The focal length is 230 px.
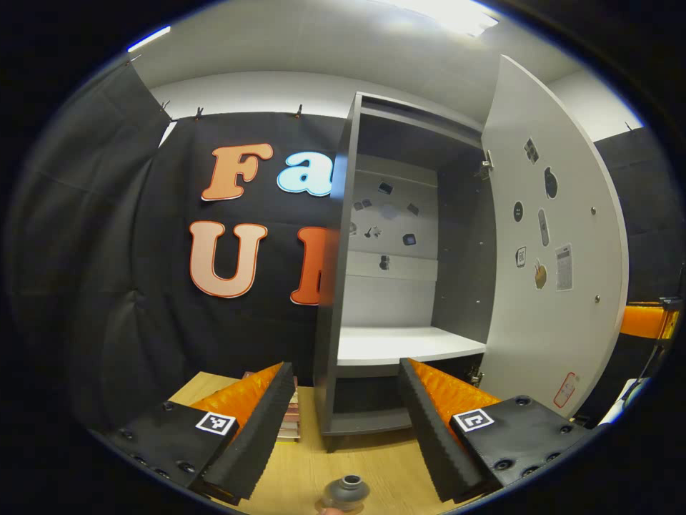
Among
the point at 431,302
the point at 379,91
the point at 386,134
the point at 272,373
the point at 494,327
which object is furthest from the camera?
the point at 379,91

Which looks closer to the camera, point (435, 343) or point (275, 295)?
point (435, 343)

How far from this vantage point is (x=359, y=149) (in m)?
0.653

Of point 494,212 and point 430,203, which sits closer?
point 494,212

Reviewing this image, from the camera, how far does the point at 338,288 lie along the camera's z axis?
1.159ft

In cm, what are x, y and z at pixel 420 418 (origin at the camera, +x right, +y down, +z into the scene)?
(3.8, 8.8, 8.0)

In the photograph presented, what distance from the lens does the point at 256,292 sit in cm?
74.5

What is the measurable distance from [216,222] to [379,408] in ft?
2.801

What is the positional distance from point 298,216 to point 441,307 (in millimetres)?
601

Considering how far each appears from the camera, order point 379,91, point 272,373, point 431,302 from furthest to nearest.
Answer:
point 379,91 > point 431,302 > point 272,373

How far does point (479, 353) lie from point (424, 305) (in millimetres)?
268

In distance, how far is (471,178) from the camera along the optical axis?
535mm

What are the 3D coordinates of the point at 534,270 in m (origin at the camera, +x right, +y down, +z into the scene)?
(0.356, 0.026, 0.315)

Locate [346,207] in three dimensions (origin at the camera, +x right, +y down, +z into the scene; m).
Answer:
(0.005, -0.093, 0.370)

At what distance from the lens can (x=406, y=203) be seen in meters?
0.698

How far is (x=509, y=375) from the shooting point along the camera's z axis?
302 millimetres

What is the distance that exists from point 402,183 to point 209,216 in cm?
71.1

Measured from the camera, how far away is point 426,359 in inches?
14.34

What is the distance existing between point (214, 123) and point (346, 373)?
4.282 ft

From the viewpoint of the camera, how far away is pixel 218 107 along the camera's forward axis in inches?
31.92

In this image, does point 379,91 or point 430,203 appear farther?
point 379,91

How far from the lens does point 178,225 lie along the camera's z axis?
0.715 m

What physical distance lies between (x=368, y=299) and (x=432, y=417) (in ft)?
1.844
